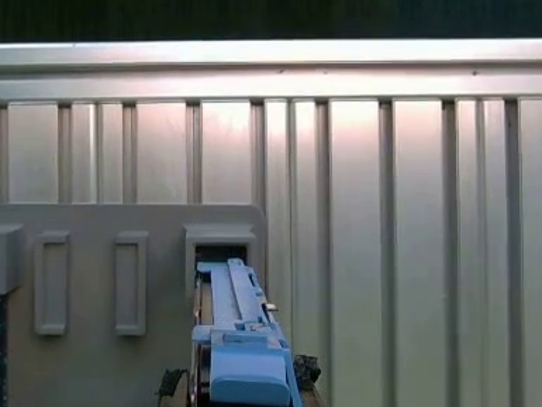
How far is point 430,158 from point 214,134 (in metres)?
0.135

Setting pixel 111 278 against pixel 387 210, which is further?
pixel 387 210

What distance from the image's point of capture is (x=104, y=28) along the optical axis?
3.651ft

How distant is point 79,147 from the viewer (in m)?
0.328

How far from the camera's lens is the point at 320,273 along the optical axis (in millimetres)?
355

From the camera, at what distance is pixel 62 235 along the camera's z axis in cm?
31.5

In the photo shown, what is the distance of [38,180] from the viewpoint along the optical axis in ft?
1.071

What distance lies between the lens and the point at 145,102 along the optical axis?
0.333 m

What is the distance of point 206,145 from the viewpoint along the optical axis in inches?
13.35

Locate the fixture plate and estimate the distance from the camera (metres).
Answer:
[92,366], 0.328 metres

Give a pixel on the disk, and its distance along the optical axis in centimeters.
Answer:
(238,366), 12.8 centimeters

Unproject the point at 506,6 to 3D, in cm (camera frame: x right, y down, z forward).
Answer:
(49.9, -42.1, 121.7)

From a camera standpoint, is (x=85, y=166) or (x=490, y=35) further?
(x=490, y=35)

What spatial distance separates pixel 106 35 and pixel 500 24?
83.7 centimetres

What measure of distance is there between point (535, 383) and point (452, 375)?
0.173 feet

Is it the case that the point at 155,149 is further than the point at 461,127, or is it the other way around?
the point at 461,127

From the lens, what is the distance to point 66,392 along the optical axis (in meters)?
0.328

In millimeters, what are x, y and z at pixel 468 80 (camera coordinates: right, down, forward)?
(122, -77, 358)

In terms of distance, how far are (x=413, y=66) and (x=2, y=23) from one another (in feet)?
3.361
